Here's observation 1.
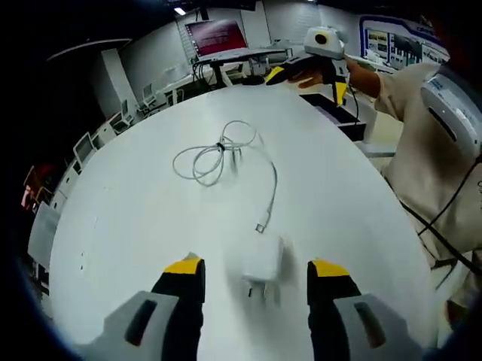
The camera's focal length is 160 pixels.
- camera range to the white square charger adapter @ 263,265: 0.115 m
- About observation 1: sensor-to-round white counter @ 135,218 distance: 0.215 m
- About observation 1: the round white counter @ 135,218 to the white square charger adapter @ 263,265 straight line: 0.232 m
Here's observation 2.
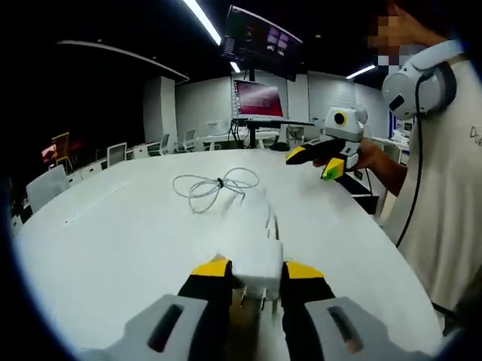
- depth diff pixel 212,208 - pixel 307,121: -3.780 m
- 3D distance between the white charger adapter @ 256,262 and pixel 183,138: 4.867 m
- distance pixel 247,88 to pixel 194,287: 0.945 m
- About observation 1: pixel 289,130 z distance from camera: 0.288 m
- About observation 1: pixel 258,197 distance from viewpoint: 0.202 m
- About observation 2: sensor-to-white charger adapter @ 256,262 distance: 0.094 m
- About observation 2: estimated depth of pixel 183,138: 4.259 m
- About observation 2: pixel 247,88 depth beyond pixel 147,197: 0.505 m
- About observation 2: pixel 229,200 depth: 0.266 m
